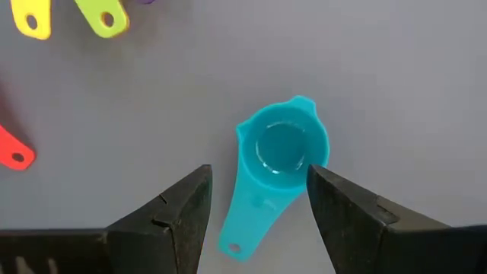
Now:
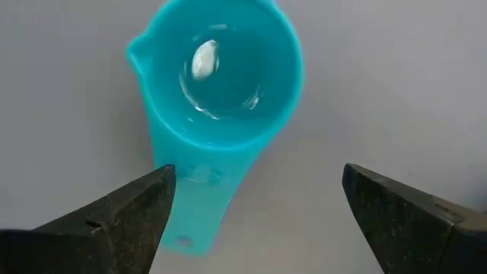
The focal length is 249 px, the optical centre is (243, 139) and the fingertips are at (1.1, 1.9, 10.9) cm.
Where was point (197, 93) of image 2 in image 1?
[265, 155]
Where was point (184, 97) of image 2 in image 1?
[256, 156]
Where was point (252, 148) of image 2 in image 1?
[293, 192]
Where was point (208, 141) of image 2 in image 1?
[267, 183]
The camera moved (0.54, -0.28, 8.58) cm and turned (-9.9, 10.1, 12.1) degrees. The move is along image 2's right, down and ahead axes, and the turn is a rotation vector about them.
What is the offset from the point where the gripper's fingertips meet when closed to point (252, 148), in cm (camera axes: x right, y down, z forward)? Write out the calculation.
Same point in image 1: (293, 192)
Lens distortion: small
With the camera's turn undone = (293, 192) rotated by (9.9, -10.1, -12.1) degrees = (253, 141)
Shift in y = 141 - 148 = -7 px, too small to triangulate
Depth ~ 11.3 cm
Right of the camera = (x - centre x) * depth / focal length = (252 - 243) * 11.3 / 249 = 0.4 cm
Down from the camera = (y - centre y) * depth / focal length = (148 - 139) * 11.3 / 249 = 0.4 cm
From the fingertips = (right, down, depth) - fingertips = (0.4, 0.4, 11.3) - (1.1, 1.9, 10.9) = (-0.7, -1.5, 0.4) cm
Between the fingers? maybe
